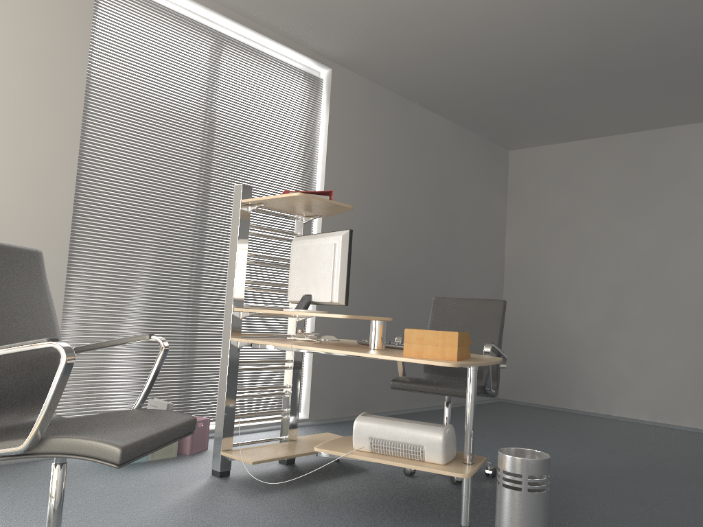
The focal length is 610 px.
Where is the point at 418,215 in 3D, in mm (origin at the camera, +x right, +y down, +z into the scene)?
(657, -475, 5972)

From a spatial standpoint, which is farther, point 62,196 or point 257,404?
point 257,404

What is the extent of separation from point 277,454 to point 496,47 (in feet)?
11.1

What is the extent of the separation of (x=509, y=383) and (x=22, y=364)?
6.04 m

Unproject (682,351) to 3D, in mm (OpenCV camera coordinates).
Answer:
(3206, 854, 5892)

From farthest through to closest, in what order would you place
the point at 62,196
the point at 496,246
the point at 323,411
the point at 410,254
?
the point at 496,246 > the point at 410,254 > the point at 323,411 > the point at 62,196

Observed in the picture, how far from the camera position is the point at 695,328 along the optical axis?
19.1 ft

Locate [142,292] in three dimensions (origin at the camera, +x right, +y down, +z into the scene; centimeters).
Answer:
(-133, 19, 387)

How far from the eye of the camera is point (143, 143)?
389 cm

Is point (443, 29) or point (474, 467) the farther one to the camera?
point (443, 29)

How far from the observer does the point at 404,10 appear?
4.17m

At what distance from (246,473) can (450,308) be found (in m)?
1.62

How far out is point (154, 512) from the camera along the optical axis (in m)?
2.59

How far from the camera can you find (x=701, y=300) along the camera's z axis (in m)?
5.82

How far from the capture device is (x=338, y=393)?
5.11 meters

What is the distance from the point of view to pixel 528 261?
7.05 metres

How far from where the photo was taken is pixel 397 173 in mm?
5731

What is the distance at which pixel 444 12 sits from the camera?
4.16 meters

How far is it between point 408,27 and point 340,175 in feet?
4.31

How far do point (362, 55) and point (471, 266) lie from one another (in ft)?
9.08

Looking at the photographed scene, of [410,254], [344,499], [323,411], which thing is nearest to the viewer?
[344,499]

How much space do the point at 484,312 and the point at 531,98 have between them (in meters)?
2.69

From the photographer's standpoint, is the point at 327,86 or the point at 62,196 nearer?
the point at 62,196
